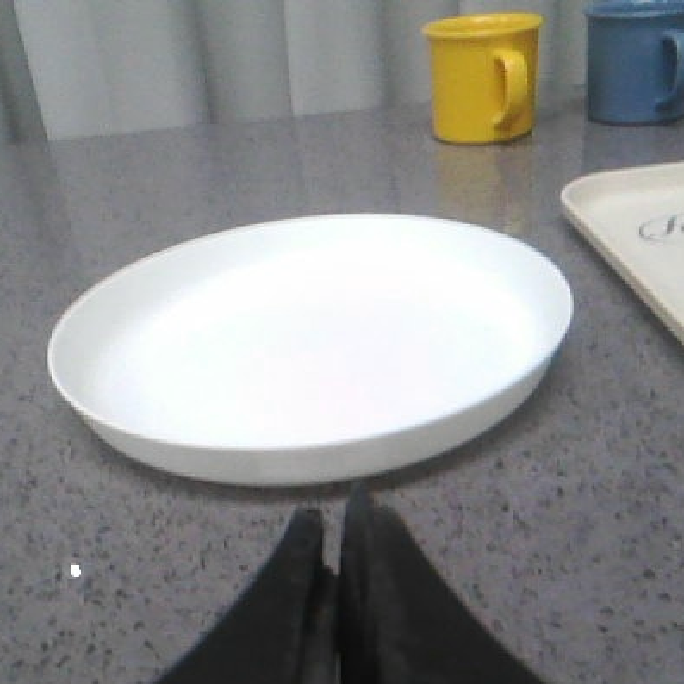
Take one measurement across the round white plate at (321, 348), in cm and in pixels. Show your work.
Physical span: about 17.0 cm
Edge pixels: (53, 375), (567, 324)
Span in pixels = sqrt((567 - 53)^2 + (375 - 324)^2) = 517 px
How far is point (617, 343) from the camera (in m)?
0.303
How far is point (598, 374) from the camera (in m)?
0.285
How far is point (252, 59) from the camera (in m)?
0.679
